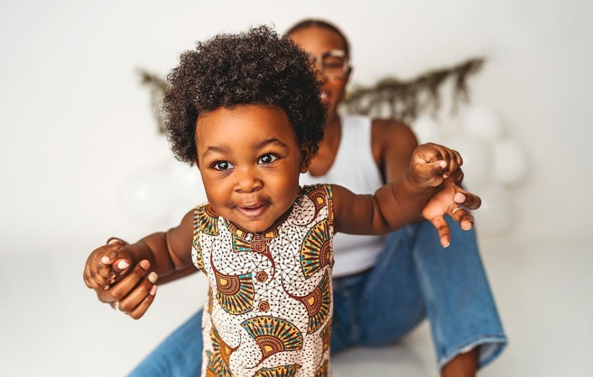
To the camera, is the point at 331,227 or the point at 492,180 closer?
the point at 331,227

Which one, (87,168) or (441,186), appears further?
(87,168)

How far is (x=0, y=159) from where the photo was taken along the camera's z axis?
3.00 m

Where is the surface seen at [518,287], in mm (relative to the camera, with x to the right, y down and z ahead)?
(891, 397, 2314)

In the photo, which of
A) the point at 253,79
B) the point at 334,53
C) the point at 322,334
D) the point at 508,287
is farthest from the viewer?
the point at 508,287

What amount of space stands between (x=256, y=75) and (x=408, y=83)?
1852mm

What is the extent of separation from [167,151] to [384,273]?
1.75 m

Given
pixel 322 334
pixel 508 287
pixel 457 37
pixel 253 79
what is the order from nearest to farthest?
pixel 253 79 → pixel 322 334 → pixel 508 287 → pixel 457 37

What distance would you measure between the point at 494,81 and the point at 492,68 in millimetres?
64

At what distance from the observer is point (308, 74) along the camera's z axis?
1077mm

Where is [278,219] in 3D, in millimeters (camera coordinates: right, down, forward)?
(-34, 58, 1082)

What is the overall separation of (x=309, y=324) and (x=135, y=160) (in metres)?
2.17

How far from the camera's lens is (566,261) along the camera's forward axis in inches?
102

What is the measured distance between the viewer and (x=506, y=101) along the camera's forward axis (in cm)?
280

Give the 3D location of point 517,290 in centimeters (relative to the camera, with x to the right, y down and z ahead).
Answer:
(87, 40, 228)

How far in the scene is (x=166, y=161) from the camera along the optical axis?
8.34 ft

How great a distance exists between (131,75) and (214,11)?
21.2 inches

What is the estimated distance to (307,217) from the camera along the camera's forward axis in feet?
3.58

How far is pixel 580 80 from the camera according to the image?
2.73m

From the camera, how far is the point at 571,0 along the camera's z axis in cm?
266

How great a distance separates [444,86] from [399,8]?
16.9 inches

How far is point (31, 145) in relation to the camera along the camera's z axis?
300cm

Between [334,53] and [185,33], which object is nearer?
[334,53]
